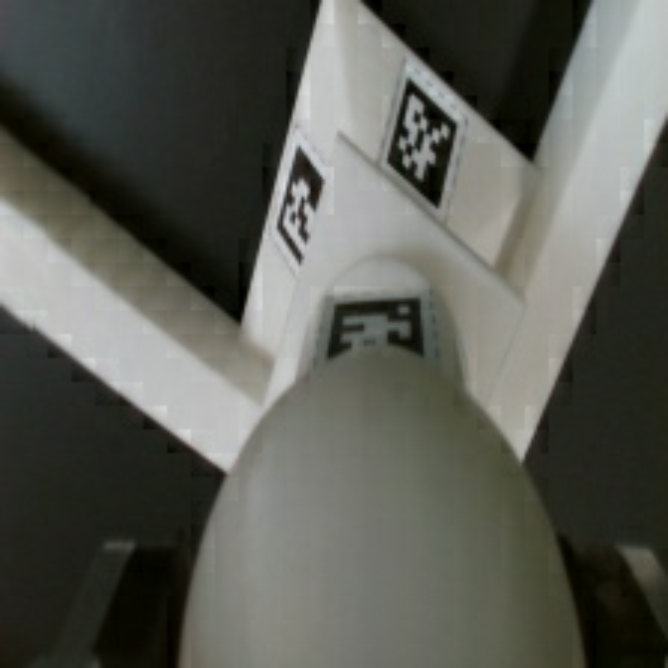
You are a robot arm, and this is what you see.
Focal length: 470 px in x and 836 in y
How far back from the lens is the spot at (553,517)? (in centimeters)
21.3
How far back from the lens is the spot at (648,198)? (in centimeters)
18.2
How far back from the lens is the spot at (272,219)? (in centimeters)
18.0
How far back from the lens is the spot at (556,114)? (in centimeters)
17.3
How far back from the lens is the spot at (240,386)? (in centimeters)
17.6
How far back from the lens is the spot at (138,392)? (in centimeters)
17.3
